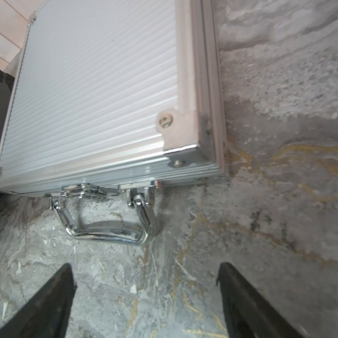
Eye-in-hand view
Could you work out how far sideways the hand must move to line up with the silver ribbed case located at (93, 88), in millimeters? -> 39 to the left
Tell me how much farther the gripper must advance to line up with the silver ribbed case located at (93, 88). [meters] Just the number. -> 0.077
